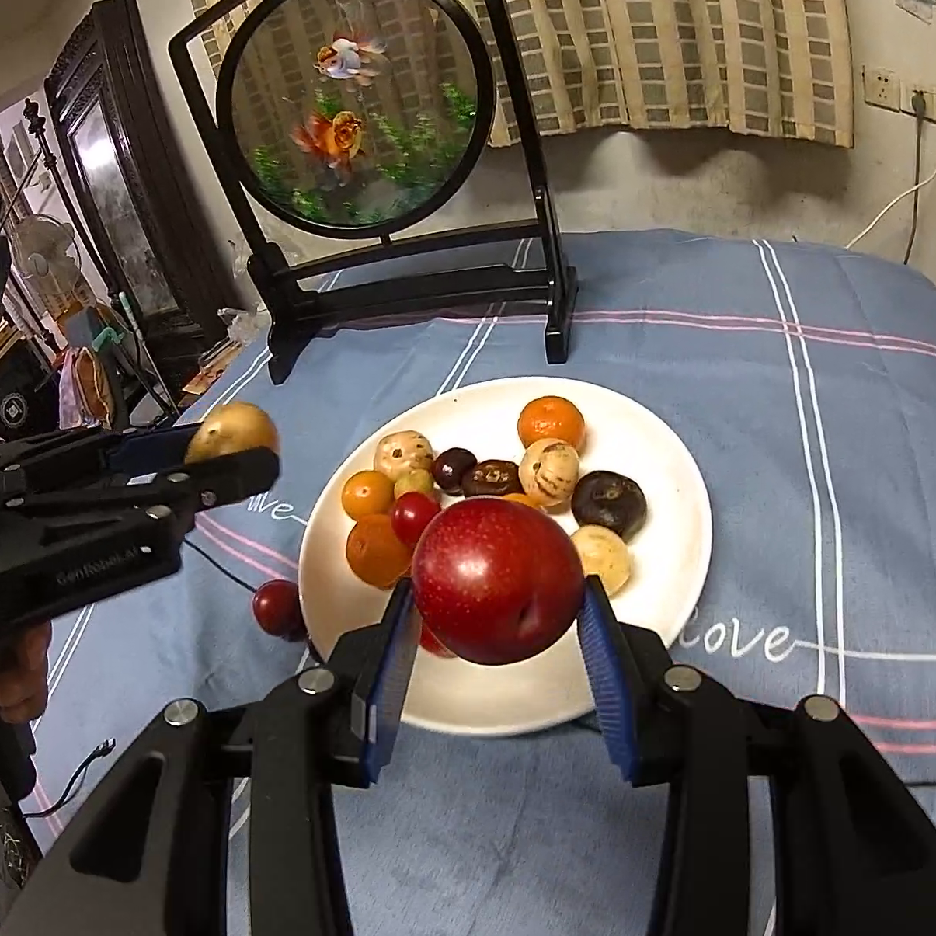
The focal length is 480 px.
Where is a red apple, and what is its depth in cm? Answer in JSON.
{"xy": [497, 572], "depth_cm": 10.1}
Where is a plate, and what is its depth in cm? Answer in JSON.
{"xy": [454, 695], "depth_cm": 23.3}
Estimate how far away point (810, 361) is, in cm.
32.6
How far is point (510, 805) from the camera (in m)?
0.20
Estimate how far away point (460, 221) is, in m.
1.07
